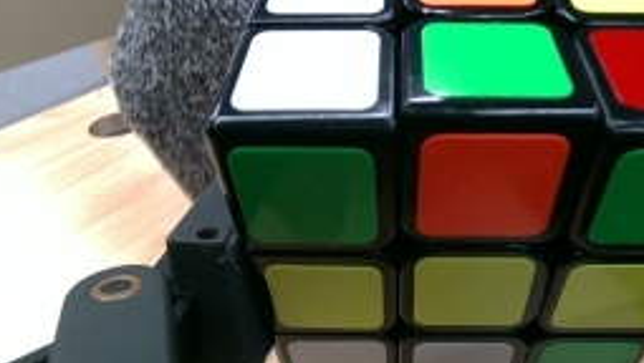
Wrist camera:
<question>Next: the cube at [491, 142] or point [597, 316], which is closer to the camera?</question>
<answer>cube at [491, 142]</answer>
<question>What's the depth to point [390, 326]? Give it in millimetres. Number only.</question>
<answer>89</answer>
<question>Depth check: which is nearer the camera, point [503, 359] or point [82, 104]?</question>
<answer>point [503, 359]</answer>
<question>What's the distance from my viewpoint to point [488, 144]? Give it in millimetres. Number only.</question>
<answer>61</answer>
<question>Tell me how far into the scene point [617, 41] sits, measured from the camera. Give it in millimetres. Number only.</question>
<answer>66</answer>
